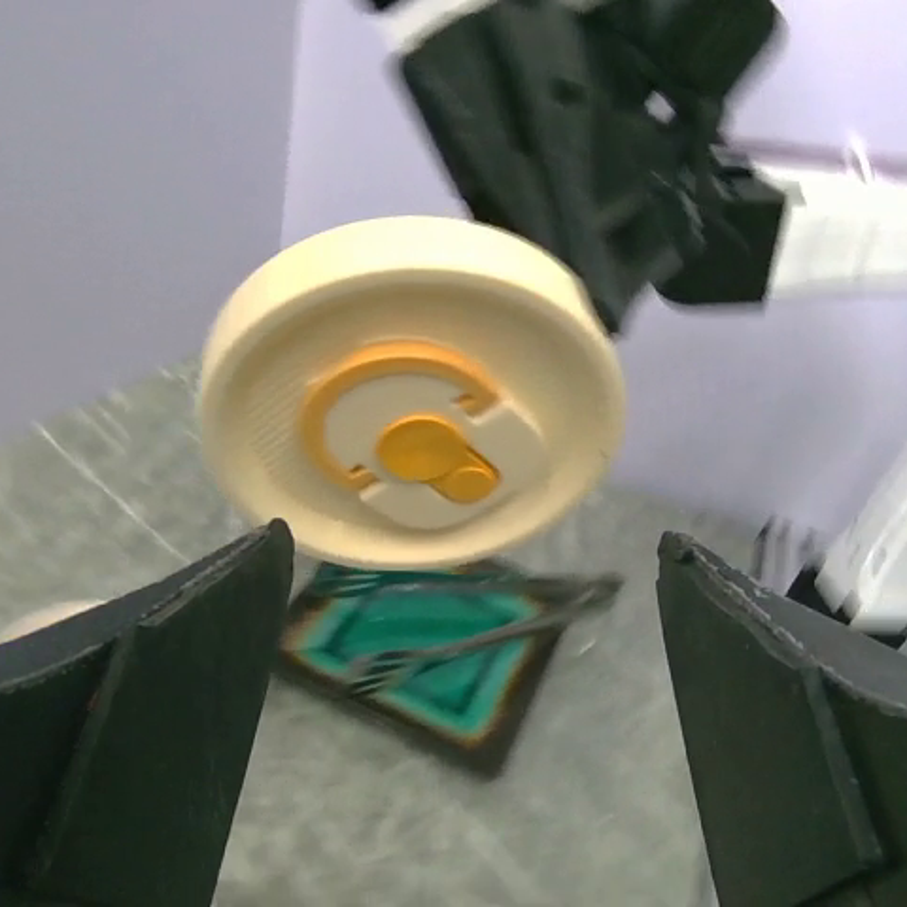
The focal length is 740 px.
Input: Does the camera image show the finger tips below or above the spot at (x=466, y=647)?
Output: In the camera image, the finger tips are above the spot at (x=466, y=647).
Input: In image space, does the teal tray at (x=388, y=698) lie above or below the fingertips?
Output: In the picture, the teal tray at (x=388, y=698) is below the fingertips.
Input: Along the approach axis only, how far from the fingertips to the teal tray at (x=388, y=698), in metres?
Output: 0.129 metres.
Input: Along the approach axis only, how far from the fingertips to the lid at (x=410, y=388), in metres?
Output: 0.052 metres.
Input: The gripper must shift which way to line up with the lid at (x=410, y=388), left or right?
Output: The answer is left.
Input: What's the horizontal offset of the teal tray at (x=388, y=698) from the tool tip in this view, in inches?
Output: Roughly 3.2 inches to the left for the teal tray at (x=388, y=698).
